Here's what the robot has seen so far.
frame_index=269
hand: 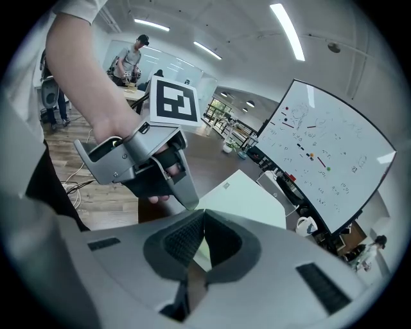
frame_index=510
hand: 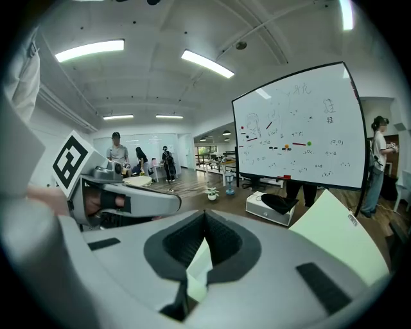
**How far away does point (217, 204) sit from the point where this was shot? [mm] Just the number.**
645

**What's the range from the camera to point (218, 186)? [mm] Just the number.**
3181

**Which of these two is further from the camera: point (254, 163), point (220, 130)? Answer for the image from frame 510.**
point (220, 130)

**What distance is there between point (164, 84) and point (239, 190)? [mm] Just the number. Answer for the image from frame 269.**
280

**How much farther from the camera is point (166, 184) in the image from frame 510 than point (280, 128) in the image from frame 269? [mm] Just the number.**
3038

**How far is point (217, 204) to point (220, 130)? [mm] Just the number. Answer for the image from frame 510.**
4786

